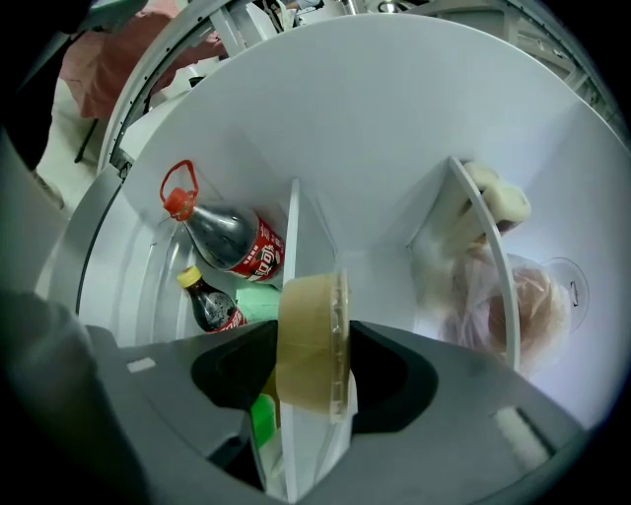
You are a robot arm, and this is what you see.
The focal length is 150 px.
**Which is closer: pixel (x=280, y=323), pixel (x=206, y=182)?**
pixel (x=280, y=323)

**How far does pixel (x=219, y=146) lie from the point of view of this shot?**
approx. 131 mm

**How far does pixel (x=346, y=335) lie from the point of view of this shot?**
approx. 78 mm

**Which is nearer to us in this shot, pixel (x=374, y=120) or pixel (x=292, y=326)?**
pixel (x=292, y=326)

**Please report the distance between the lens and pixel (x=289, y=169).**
approx. 167 mm

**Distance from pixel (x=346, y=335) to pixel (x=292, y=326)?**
approx. 34 mm

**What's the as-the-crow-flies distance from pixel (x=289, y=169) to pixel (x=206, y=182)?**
approx. 123 mm

